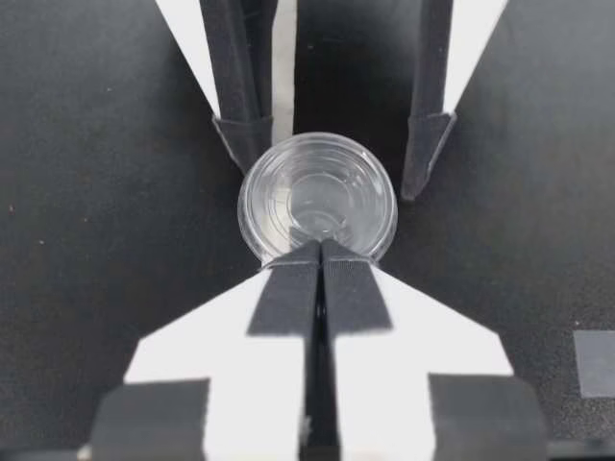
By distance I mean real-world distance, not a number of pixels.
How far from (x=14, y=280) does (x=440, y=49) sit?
0.146 metres

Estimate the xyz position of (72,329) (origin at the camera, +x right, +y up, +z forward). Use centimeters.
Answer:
(-7.8, -3.2, 18.8)

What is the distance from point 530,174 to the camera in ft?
0.696

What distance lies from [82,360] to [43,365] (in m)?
0.011

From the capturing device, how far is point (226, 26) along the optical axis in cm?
15.1

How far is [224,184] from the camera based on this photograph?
0.206 meters

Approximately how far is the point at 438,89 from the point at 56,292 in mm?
131

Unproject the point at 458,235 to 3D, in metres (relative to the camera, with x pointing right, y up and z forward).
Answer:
(0.044, -0.003, 0.204)

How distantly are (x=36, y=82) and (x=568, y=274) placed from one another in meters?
0.194

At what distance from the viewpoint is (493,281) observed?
0.199 meters

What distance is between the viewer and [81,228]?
0.199 meters

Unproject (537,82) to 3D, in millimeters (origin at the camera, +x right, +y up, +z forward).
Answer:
(77, 53, 224)

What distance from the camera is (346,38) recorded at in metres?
0.226

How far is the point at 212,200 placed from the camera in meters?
0.204

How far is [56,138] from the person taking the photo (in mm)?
209

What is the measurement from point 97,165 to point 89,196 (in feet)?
0.037

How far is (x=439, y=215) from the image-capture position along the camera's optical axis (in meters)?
0.206

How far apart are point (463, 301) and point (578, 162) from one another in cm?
6.7
